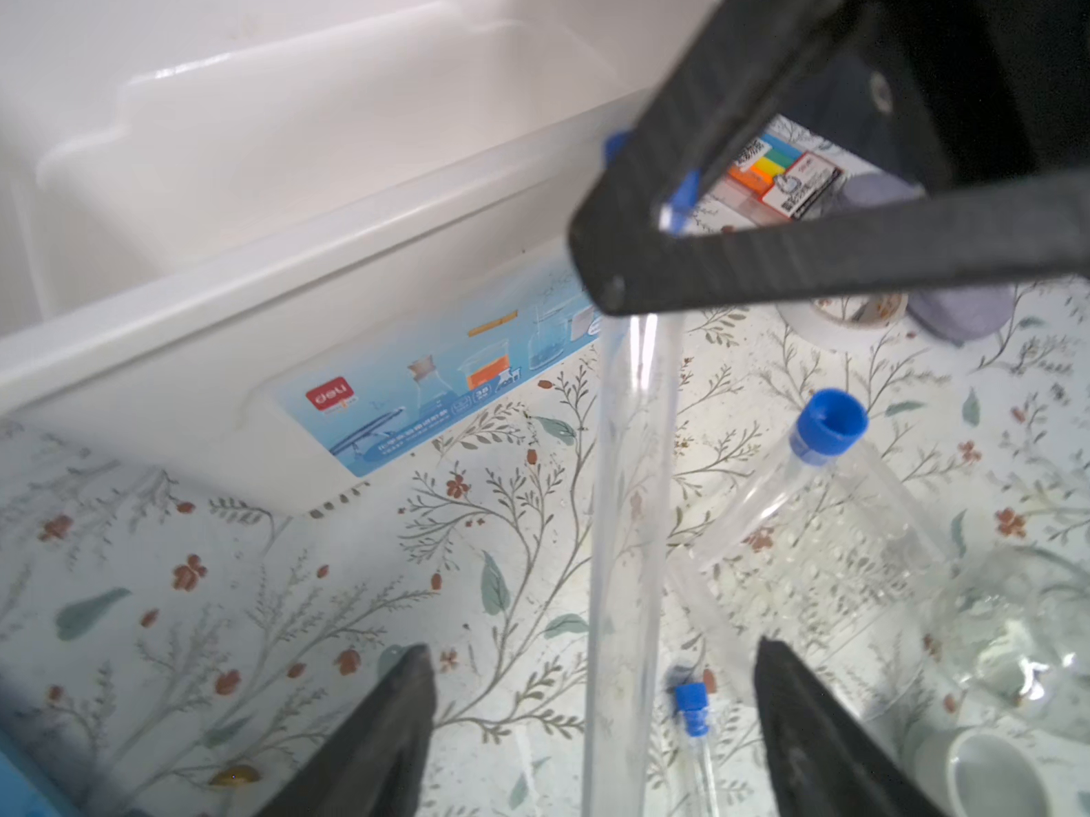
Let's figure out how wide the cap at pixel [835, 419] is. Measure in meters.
0.018 m
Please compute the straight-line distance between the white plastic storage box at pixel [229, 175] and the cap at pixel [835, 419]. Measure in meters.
0.362 m
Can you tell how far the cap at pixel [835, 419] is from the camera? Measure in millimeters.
129 mm
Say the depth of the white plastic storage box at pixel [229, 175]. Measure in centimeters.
28.8 cm
